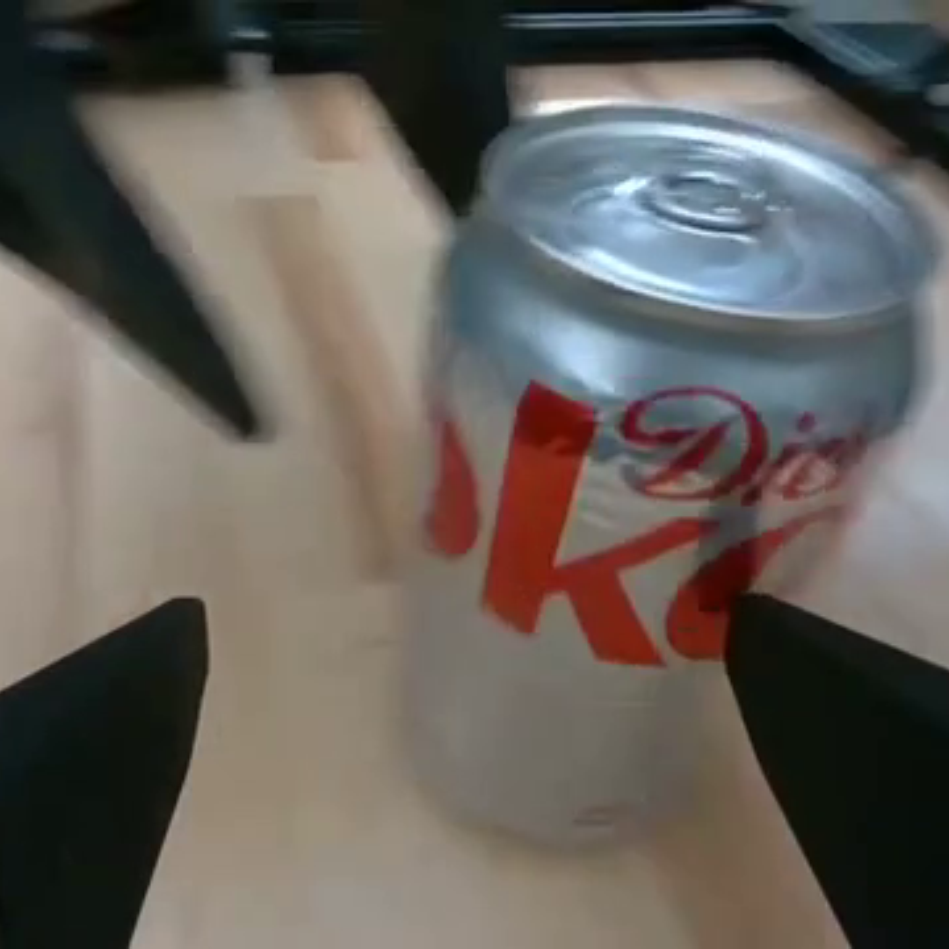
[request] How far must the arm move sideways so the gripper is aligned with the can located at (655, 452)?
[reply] 0.018 metres right.
